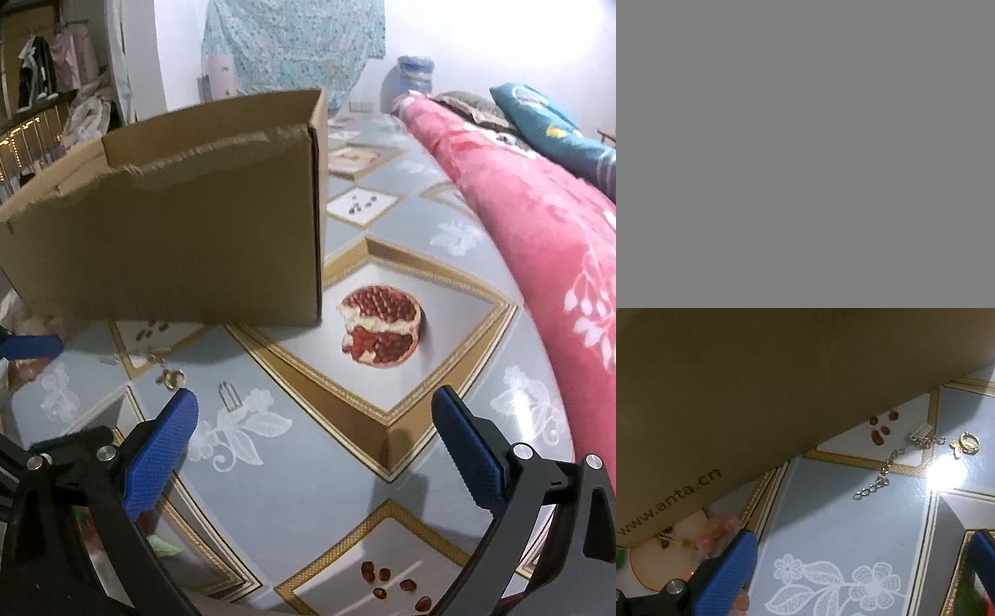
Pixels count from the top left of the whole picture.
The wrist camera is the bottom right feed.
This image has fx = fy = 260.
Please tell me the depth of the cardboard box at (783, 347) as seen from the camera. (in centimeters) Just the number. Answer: 8.3
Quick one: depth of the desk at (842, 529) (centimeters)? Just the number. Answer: 11.5
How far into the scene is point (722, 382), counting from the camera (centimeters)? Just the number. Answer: 8.4
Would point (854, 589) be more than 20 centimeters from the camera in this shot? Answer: no
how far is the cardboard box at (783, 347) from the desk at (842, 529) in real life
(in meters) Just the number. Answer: 0.080
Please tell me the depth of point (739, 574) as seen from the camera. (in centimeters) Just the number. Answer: 9.2
